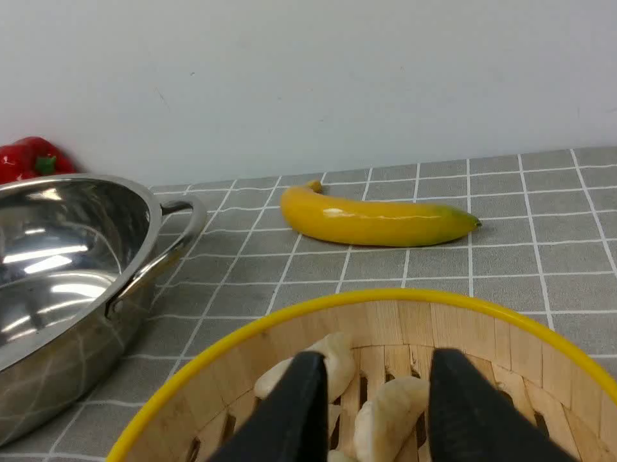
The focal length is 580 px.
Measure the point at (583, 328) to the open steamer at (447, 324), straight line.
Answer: 9.2 centimeters
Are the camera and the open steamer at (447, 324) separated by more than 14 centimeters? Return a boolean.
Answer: True
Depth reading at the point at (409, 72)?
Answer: 53.5 centimeters
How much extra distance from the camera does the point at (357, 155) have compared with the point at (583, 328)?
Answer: 25.3 centimeters
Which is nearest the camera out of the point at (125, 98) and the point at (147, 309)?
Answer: The point at (147, 309)
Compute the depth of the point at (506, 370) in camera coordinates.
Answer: 30.6 centimeters
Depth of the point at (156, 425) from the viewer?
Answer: 28.0 centimeters
